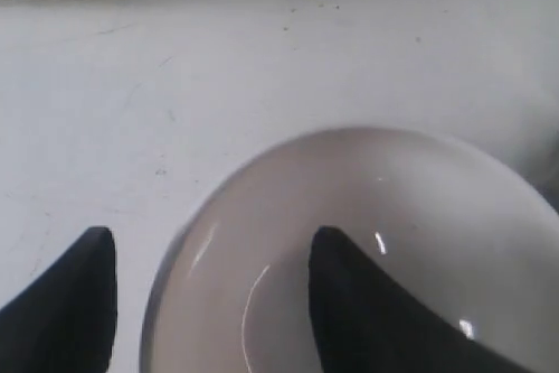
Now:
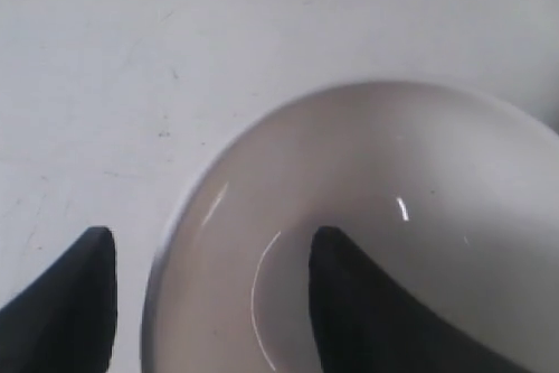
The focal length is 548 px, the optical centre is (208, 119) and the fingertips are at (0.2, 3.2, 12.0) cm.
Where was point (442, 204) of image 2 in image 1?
[421, 237]
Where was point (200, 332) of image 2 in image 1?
[192, 356]
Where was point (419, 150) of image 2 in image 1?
[396, 189]
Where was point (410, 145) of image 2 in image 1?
[388, 184]
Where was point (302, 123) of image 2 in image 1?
[292, 163]
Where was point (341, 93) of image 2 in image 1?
[328, 136]
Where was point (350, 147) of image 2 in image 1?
[334, 185]
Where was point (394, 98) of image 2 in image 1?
[374, 142]
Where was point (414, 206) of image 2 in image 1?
[391, 241]
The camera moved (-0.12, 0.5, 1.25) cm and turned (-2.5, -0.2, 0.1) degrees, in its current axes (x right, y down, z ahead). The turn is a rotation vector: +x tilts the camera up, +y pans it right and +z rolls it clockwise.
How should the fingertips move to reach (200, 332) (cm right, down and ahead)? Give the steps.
Match in image 1: (192, 356)
Lens distortion: small
Corrected for the turn = (192, 356) rotated by (2.5, 0.2, -0.1) degrees = (195, 328)
Parallax in x = 195 - 200 = -5 px, too small to triangulate
Estimated depth ~ 13.5 cm
Right of the camera = (x - centre x) * depth / focal length = (200 - 208) * 13.5 / 548 = -0.2 cm
Down from the camera = (y - centre y) * depth / focal length = (332 - 119) * 13.5 / 548 = 5.2 cm
Offset = (right, down, depth) - fingertips = (-0.2, 5.2, 13.5) - (0.2, 3.2, 12.0) = (-0.4, 2.0, 1.5) cm
Between the fingers? no
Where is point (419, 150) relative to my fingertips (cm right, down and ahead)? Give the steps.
Match in image 1: (396, 189)
Lens distortion: small
Corrected for the turn = (396, 189) rotated by (2.5, 0.2, -0.1) degrees = (397, 165)
Parallax in x = 397 - 419 = -22 px
Pixels from centre = 397 - 208 = 189 px
Depth = (focal length * move right - pixels from centre * move ahead) / parallax = (548 * (-0.12) - 189 * 1.25) / (-22) = (-65.76 - 236.25) / (-22) = -302.01 / (-22) = 13.7 cm
Right of the camera = (x - centre x) * depth / focal length = (419 - 208) * 13.7 / 548 = 5.3 cm
Down from the camera = (y - centre y) * depth / focal length = (150 - 119) * 13.7 / 548 = 0.8 cm
Offset = (right, down, depth) - fingertips = (5.3, 0.8, 13.7) - (0.2, 3.2, 12.0) = (5.1, -2.4, 1.7) cm
Between the fingers? no
